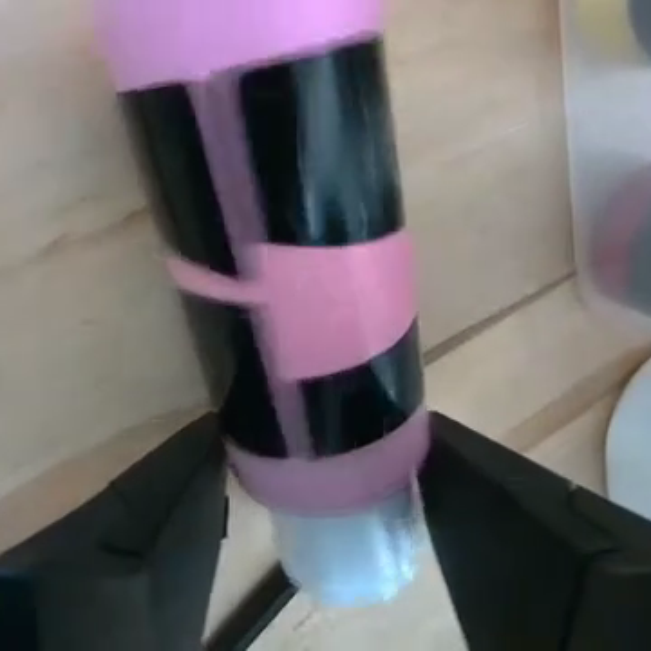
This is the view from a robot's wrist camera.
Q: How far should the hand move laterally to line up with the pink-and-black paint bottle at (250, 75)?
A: 0.5 in to the left
